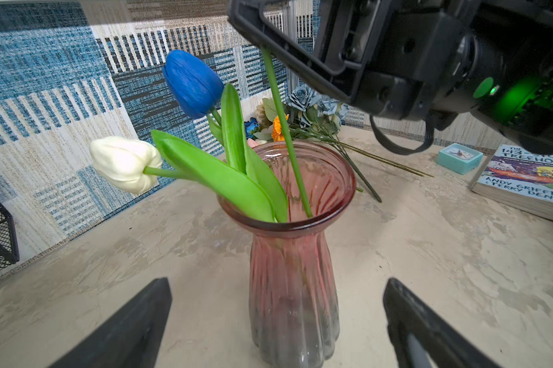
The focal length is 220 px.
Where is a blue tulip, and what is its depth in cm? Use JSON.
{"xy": [195, 85], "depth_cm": 14.5}
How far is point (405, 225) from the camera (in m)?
0.382
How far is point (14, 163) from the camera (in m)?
0.379
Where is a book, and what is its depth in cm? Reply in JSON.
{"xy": [524, 180], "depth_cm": 40.9}
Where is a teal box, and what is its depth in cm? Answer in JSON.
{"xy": [458, 158], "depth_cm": 48.1}
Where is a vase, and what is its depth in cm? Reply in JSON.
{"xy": [294, 308], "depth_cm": 18.7}
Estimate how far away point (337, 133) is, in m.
0.690
